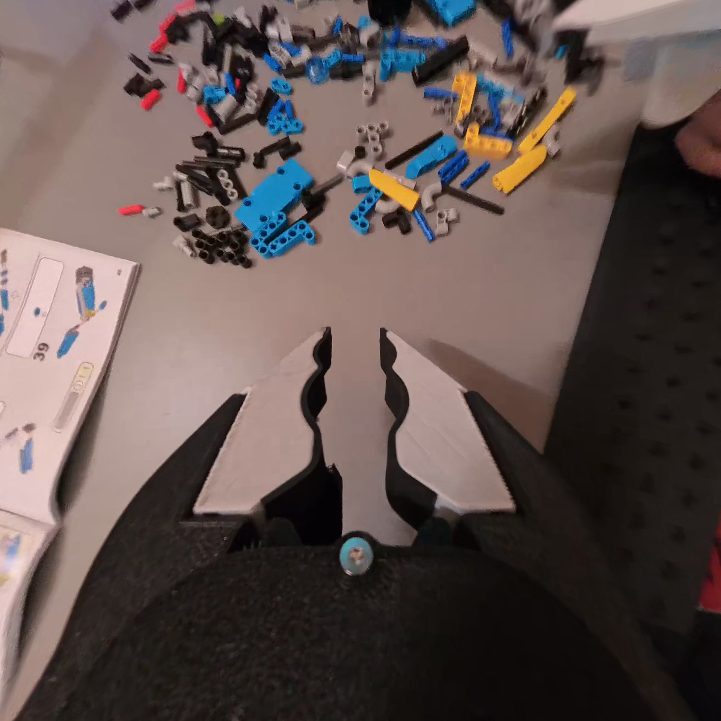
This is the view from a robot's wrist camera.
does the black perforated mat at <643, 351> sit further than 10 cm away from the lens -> Yes.
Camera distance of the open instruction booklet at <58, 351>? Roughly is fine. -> 21 cm.
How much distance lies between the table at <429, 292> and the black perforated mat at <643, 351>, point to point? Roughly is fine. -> 13 cm.
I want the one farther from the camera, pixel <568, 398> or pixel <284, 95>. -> Pixel <284, 95>.
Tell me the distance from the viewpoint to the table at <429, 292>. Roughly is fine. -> 21 cm.
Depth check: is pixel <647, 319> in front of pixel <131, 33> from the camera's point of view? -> Yes.
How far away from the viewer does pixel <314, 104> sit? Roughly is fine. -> 22 cm.
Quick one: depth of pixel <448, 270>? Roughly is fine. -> 21 cm.
